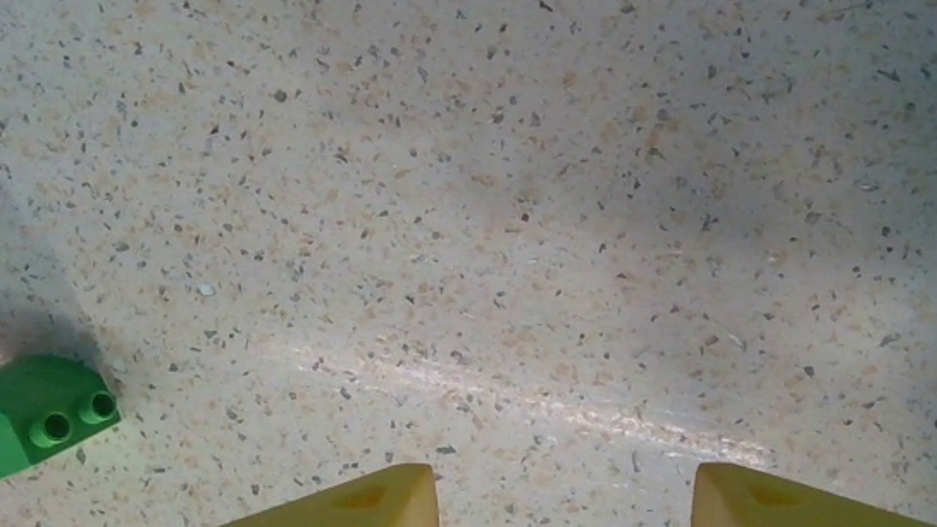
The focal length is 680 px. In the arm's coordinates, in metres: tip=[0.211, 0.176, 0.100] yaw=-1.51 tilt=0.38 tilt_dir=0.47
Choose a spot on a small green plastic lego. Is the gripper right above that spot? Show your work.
Small green plastic lego: pixel (55, 400)
Spot straight below the gripper: (615, 338)
Gap right in the image ~ -0.161 m
Gap up in the image ~ -0.018 m
Image right, in the arm's axes = (cos(yaw), sin(yaw)) = (cos(-1.51), sin(-1.51)) = (0.061, -0.998)
Image up, in the arm's axes = (-sin(yaw), cos(yaw)) = (0.998, 0.061)
Move = gap right * image right + gap up * image up = -0.161 * (0.061, -0.998) + (-0.018) * (0.998, 0.061) = (-0.028, 0.160) m
New position = tip + move = (0.211, 0.176) + (-0.028, 0.160) = (0.183, 0.336) m
Distance to move = sqrt((-0.028)**2 + 0.160**2) = 0.162 m
Lined up (within 0.02 m)? 0.162 >= 0.02, so no
